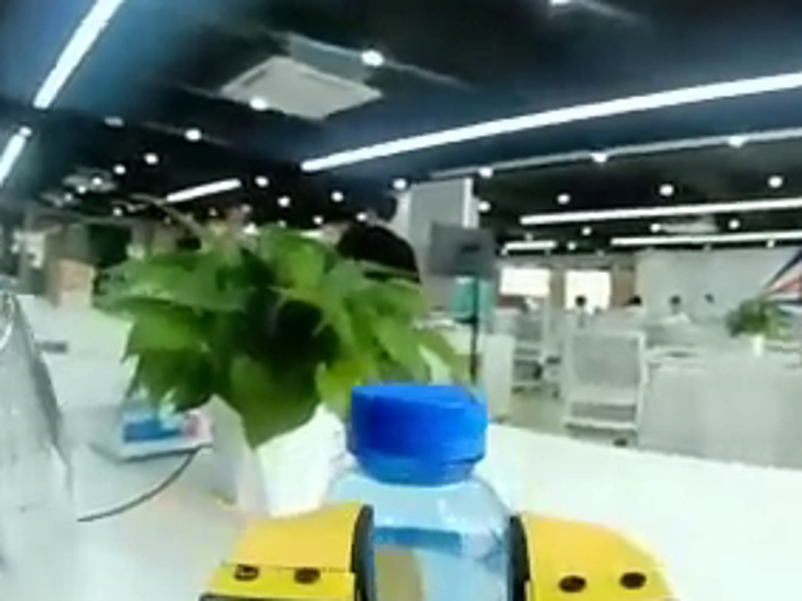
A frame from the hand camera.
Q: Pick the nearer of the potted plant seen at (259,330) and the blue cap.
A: blue cap
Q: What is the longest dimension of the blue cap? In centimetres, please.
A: 3.7
